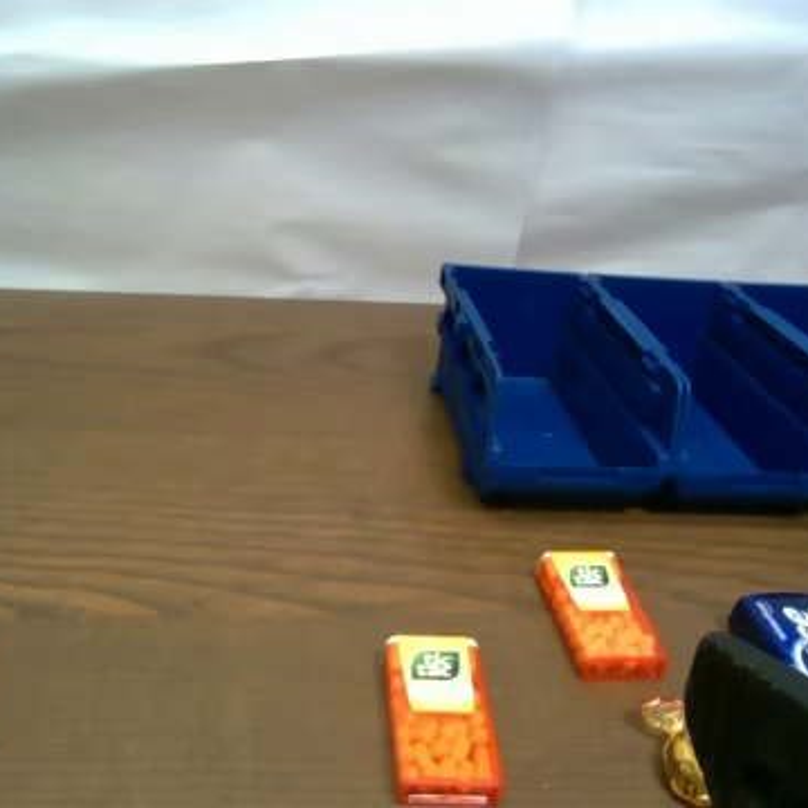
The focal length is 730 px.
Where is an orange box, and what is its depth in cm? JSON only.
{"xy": [443, 732], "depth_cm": 26.4}
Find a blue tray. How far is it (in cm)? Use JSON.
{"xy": [634, 389], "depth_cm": 40.0}
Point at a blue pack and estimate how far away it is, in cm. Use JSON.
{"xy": [782, 620], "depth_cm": 30.7}
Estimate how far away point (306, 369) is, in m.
0.516
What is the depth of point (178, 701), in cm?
28.3
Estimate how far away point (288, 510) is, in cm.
38.5
